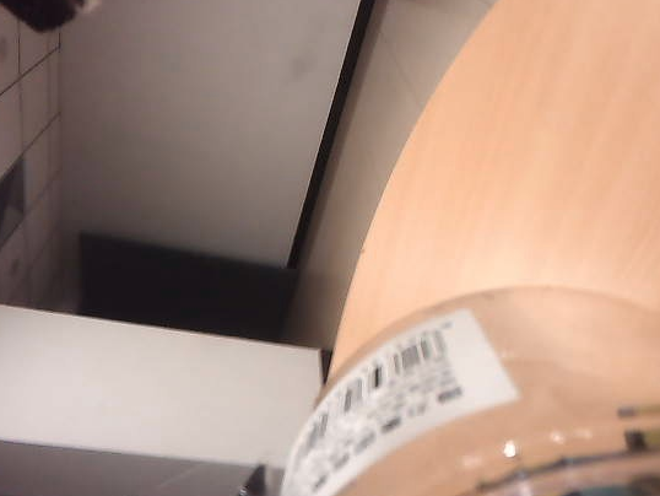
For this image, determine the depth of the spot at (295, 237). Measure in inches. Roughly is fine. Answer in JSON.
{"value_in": 197}
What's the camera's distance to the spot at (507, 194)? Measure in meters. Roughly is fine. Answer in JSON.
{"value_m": 0.33}
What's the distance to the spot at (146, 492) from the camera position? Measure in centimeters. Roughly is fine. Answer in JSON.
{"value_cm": 291}
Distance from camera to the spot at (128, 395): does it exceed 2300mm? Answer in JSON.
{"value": true}
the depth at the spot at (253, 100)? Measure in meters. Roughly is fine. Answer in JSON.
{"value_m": 4.32}
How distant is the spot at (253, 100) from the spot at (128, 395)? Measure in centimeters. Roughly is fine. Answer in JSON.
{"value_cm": 240}
